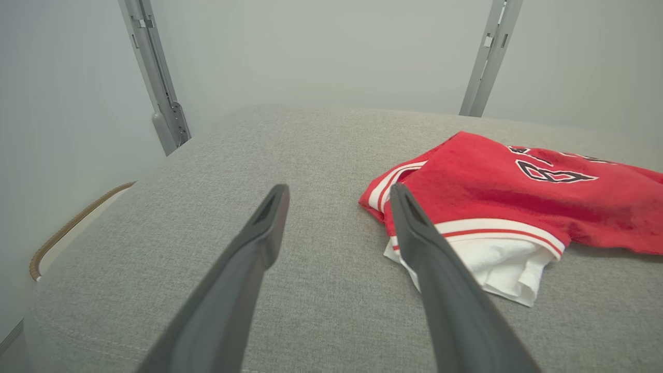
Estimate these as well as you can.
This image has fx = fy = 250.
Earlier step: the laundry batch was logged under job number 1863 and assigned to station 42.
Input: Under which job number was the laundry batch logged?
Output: Job number 1863
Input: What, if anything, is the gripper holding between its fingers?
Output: The gripper is holding nothing; its fingers are open and empty.
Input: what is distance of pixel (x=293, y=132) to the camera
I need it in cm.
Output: Approx. 40.7 centimetres.
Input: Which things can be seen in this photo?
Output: In view are a red and white garment, a grey fabric-like surface, two dark gripper fingers, pale walls or panels and metal posts.
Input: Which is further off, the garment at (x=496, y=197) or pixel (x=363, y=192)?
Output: Pixel (x=363, y=192).
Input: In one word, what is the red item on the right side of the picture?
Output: Garment
